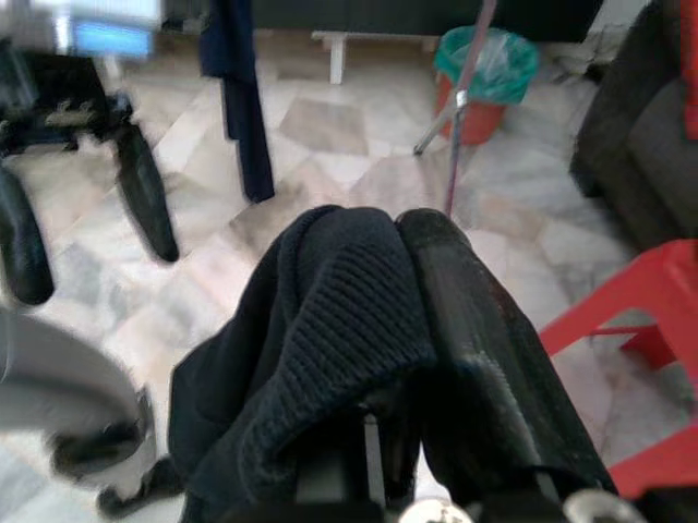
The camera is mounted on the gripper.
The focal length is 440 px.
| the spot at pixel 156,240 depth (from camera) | 0.263 metres. |
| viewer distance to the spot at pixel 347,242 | 0.070 metres. |
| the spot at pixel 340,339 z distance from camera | 0.062 metres. |
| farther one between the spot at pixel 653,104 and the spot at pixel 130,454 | The spot at pixel 653,104. |
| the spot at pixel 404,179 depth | 1.165 metres. |
